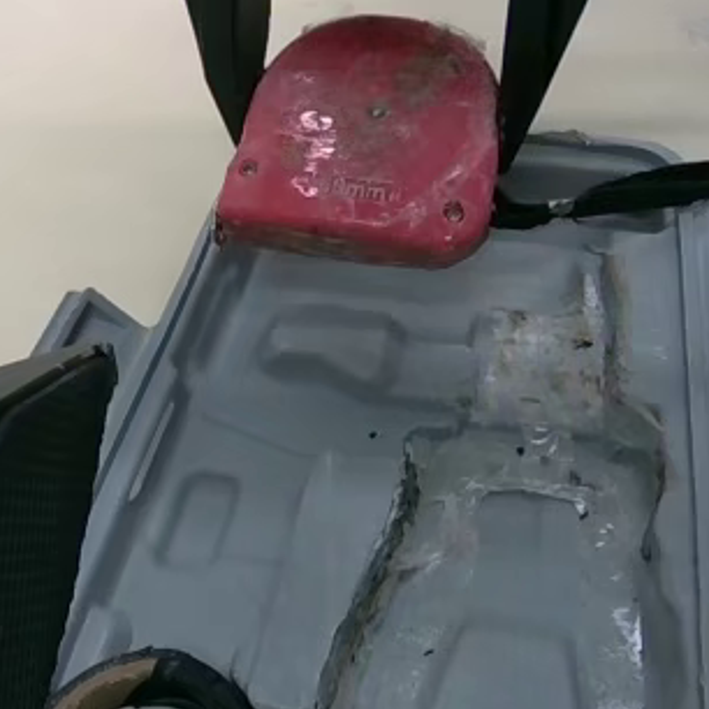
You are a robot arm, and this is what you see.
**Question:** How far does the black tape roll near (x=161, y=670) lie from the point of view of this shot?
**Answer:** Roughly 16.2 centimetres.

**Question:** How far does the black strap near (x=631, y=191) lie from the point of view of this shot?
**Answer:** Roughly 22.3 centimetres.

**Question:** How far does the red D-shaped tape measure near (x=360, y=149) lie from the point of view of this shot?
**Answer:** Roughly 19.6 centimetres.

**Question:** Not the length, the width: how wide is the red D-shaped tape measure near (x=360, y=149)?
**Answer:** That'd be about 5.6 centimetres.

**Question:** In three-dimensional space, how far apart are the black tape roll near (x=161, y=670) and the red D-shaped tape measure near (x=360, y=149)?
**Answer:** Around 10.9 centimetres, point to point.

